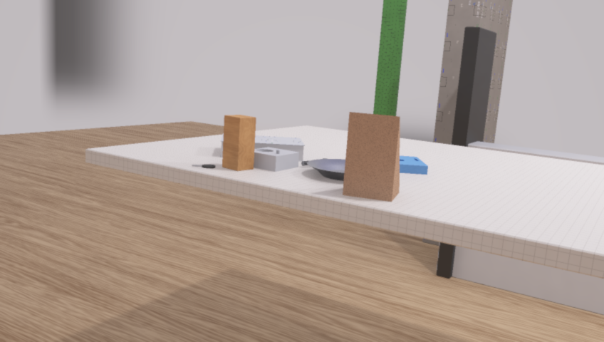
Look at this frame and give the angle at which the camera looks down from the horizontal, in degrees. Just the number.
11

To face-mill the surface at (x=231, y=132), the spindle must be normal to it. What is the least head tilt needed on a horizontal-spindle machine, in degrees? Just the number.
0

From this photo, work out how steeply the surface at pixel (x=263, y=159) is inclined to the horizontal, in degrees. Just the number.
90

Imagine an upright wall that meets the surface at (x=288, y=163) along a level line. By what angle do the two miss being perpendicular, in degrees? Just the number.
90

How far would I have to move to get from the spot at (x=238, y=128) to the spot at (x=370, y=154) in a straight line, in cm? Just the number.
26.9

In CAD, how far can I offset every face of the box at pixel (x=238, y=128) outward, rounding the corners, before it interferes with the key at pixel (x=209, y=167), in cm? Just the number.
1.2

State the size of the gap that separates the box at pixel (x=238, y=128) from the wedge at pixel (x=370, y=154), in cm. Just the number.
20.3

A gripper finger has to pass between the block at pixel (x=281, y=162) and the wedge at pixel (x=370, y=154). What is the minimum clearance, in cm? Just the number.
16.2

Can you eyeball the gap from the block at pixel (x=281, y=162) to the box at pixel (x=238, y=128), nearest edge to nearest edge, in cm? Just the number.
0.9

